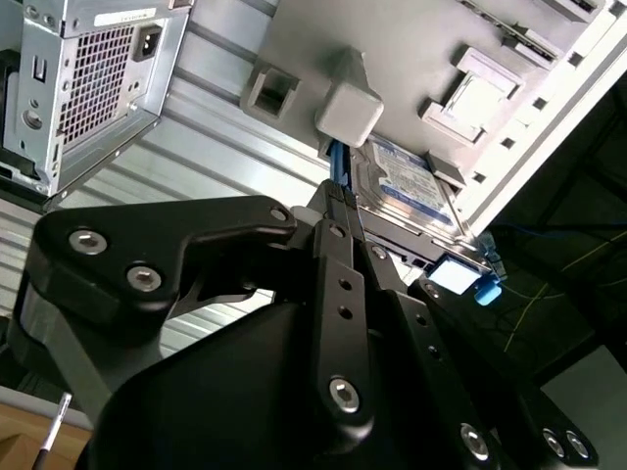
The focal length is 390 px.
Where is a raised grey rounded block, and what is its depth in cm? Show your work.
Pixel: (350, 110)
Opposite edges: (329, 87), (383, 110)
Size in the image = sqrt((383 - 329)^2 + (110 - 87)^2) = 59 px
Physical size: about 3.0 cm
Distance = focal length * physical size / size in the image = 390 * 3.0 / 59 = 19.8 cm
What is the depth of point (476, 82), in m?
0.308
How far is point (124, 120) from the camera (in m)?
0.308
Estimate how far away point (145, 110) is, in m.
0.341
